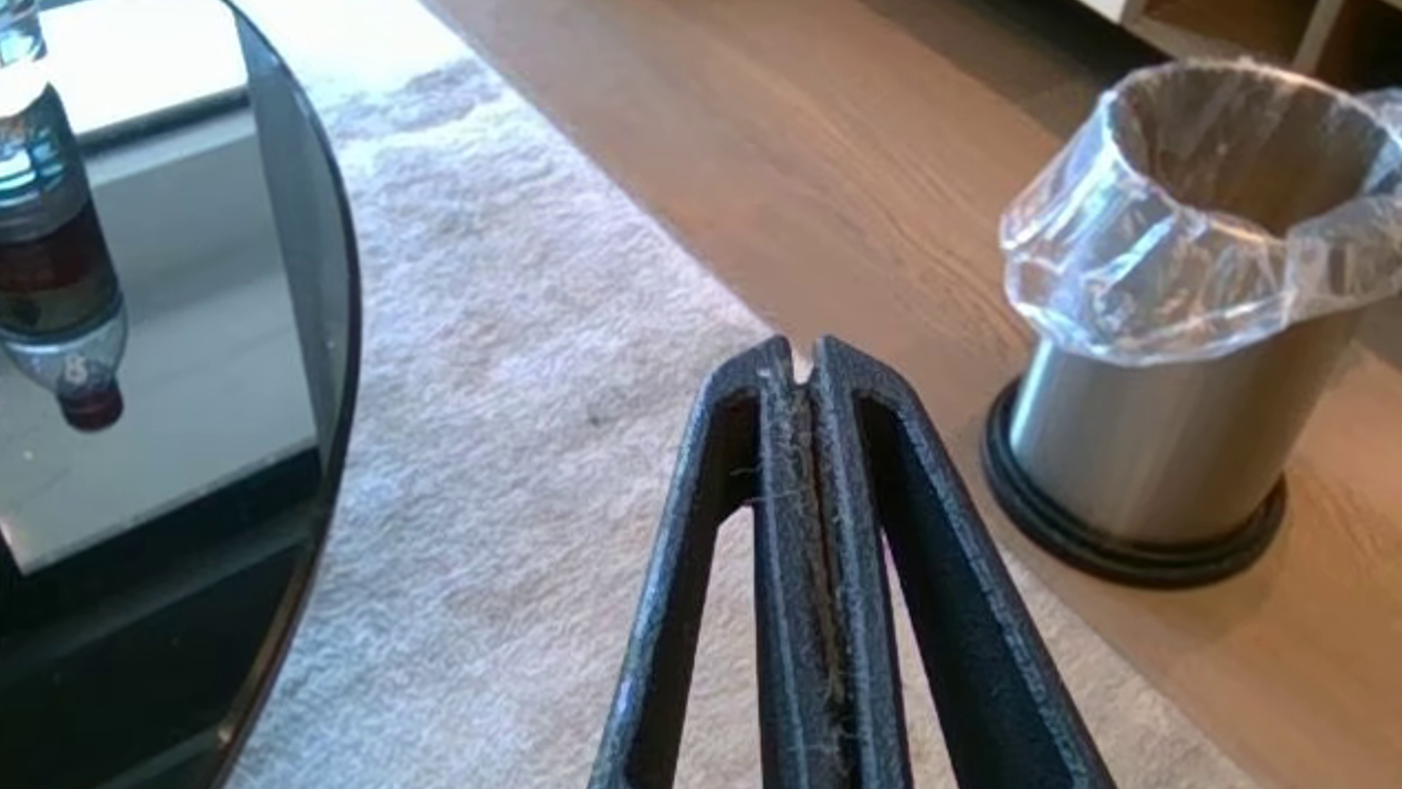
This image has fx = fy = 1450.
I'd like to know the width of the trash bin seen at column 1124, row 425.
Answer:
Roughly 23.1 cm.
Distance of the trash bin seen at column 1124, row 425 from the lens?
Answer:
Roughly 98.3 cm.
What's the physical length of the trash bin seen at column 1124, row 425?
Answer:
Roughly 36.5 cm.
